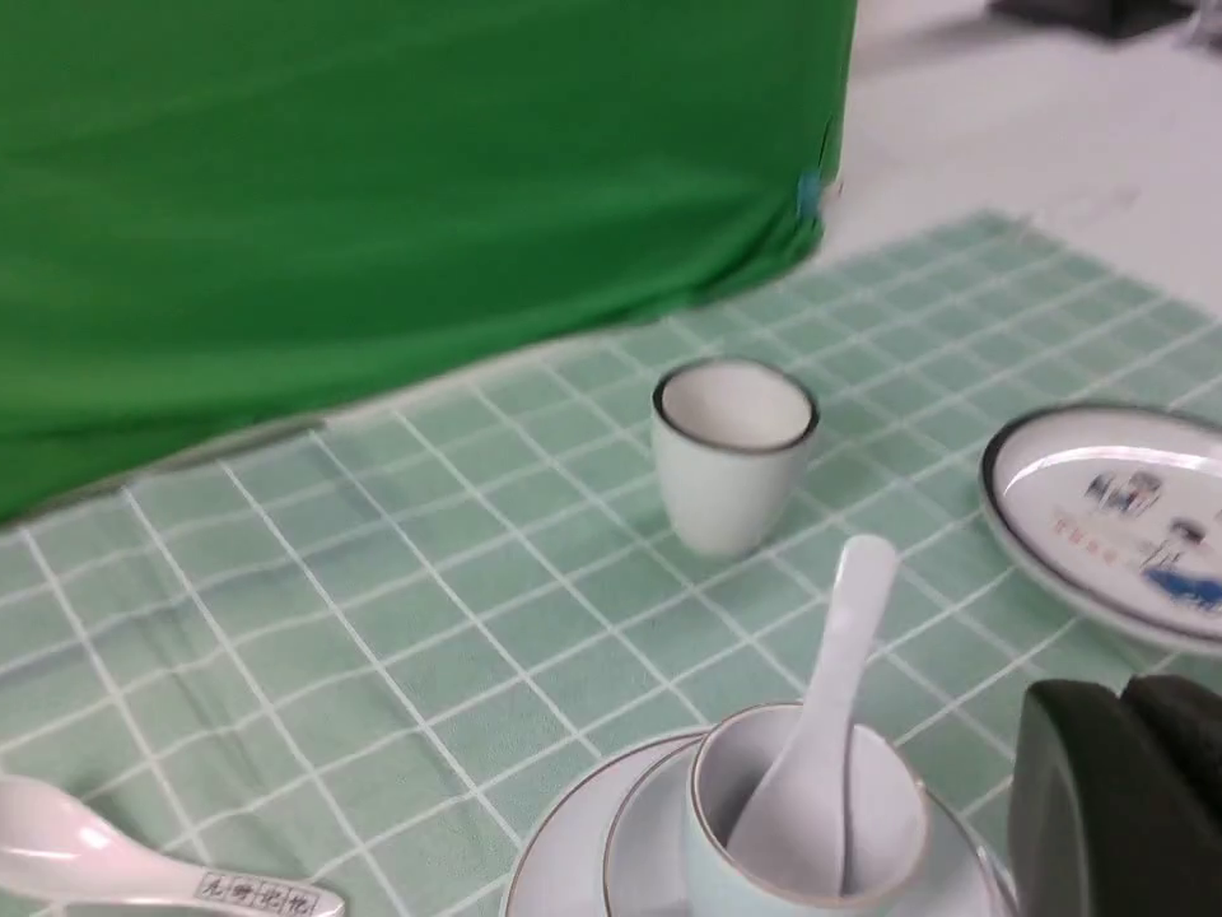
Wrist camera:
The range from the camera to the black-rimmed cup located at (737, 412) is 55.5 centimeters.
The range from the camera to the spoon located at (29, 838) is 39.7 centimeters.
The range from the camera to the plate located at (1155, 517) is 60.8 centimeters.
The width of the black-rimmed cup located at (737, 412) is 7.0 centimeters.
